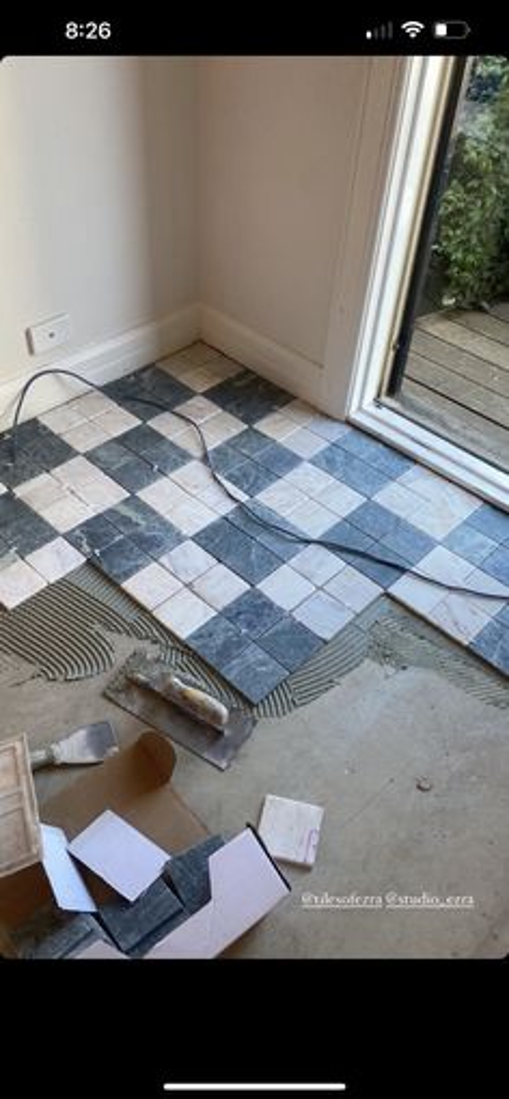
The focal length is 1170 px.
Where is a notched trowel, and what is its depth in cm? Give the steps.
Location: (180, 710)
Endpoints: (117, 673), (240, 744)
Span in pixels = √((240 - 117)² + (744 - 673)²) = 142 px
Real span ≈ 27.8 cm
Distance = focal length × real span / span in pixels = 1170 × 27.8 / 142 = 229.1 cm
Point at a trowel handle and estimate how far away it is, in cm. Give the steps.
Location: (186, 699)
Endpoints: (132, 673), (227, 720)
Span in pixels = √((227 - 132)² + (720 - 673)²) = 106 px
Real span ≈ 20.5 cm
Distance = focal length × real span / span in pixels = 1170 × 20.5 / 106 = 226.3 cm
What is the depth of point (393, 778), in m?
2.229
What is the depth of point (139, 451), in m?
2.825
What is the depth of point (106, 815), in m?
2.127
